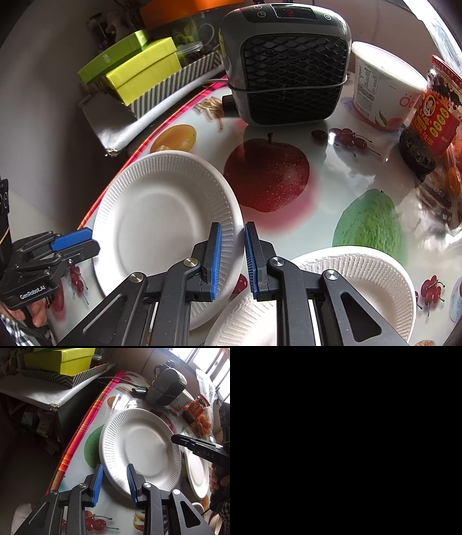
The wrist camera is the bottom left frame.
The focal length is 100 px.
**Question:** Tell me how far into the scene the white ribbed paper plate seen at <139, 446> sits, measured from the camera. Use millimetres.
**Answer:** Along the camera's viewing axis, the white ribbed paper plate seen at <139, 446> is 172 mm out.

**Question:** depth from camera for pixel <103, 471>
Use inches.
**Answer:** Pixel <103, 471> appears at a camera distance of 5.3 in.

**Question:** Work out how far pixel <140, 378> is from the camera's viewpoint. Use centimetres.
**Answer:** Measured from the camera, pixel <140, 378> is 37.1 cm away.

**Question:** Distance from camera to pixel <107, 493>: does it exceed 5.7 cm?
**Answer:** yes

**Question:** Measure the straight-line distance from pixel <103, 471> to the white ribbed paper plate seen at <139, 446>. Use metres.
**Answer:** The real-world distance between pixel <103, 471> and the white ribbed paper plate seen at <139, 446> is approximately 0.080 m.

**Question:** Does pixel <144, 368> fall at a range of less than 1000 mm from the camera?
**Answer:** yes

